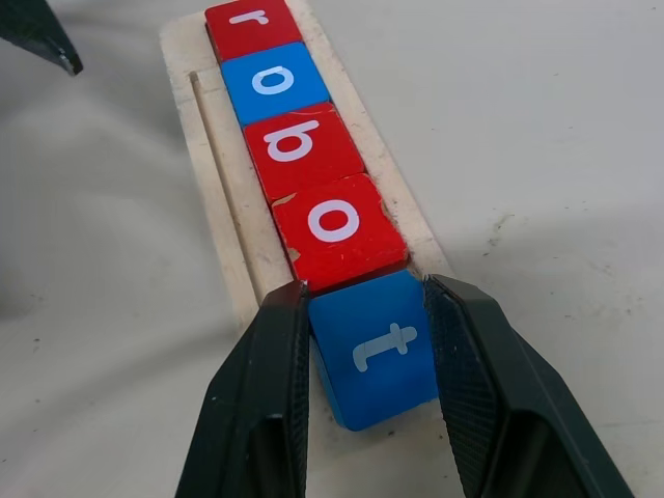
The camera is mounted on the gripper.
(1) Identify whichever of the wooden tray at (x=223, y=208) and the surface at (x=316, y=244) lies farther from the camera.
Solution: The wooden tray at (x=223, y=208)
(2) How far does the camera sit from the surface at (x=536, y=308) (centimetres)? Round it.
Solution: ~11 cm
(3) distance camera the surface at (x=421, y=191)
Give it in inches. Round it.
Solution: ~5 in
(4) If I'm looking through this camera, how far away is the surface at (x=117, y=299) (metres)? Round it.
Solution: ~0.12 m
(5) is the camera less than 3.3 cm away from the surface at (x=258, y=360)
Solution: No
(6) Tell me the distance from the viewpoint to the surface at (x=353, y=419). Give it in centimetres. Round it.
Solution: ~9 cm
